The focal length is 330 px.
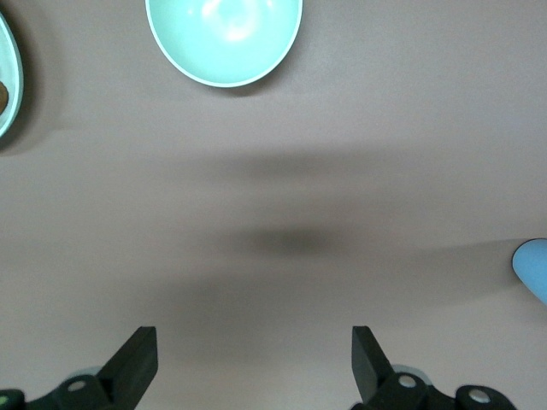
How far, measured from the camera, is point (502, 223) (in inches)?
15.23

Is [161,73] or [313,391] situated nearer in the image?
[161,73]

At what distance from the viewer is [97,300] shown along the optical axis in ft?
1.414

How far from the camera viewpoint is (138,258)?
0.411 meters

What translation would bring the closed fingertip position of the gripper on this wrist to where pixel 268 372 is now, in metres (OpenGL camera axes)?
(0.000, -0.167, -0.295)

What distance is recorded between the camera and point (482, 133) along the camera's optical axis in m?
0.357

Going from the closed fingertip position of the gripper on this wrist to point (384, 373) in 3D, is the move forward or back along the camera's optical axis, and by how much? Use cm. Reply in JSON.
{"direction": "back", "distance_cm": 5.1}

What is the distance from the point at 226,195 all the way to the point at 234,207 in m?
0.017

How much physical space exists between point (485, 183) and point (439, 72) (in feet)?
0.445

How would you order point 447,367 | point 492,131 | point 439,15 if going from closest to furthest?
1. point 439,15
2. point 492,131
3. point 447,367

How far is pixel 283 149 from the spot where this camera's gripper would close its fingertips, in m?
0.241

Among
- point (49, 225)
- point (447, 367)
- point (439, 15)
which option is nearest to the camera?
point (439, 15)

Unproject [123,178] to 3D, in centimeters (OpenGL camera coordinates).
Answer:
(-17.6, 3.5, -38.1)

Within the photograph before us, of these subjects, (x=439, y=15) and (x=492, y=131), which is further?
(x=492, y=131)

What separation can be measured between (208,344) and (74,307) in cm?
18.3

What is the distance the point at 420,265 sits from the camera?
405 mm

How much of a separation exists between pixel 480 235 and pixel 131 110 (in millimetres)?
426

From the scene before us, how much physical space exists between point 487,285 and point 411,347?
0.126 metres

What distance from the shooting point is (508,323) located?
0.427 meters

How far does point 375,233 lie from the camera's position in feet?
1.294

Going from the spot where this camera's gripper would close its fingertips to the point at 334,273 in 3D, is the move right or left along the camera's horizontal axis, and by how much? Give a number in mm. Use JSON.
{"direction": "right", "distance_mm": 83}

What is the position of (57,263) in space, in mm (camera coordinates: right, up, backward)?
(-277, -70, -416)

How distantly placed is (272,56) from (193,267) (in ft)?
0.852

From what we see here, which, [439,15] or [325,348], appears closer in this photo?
[439,15]

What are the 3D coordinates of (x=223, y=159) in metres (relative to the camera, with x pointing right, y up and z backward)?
(-0.059, 0.056, -0.372)

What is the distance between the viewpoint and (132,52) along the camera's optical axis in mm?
342

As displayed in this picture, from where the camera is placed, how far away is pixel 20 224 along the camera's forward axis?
402 millimetres
